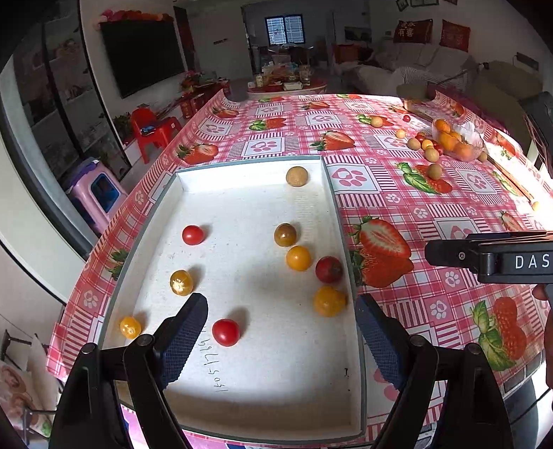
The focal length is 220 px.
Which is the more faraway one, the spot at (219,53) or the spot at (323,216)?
spot at (219,53)
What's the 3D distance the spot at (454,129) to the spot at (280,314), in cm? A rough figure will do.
52
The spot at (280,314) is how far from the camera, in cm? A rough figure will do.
16
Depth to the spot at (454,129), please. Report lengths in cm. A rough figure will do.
33
